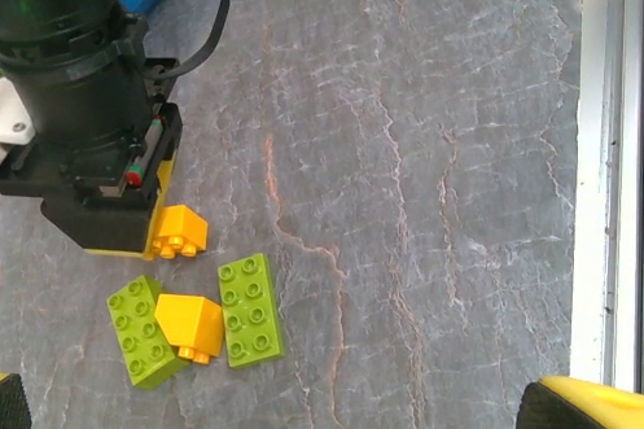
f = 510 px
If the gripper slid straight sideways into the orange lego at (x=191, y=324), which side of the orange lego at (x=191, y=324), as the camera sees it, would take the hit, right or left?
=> Right.
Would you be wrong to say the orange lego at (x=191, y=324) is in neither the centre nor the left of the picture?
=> Yes.
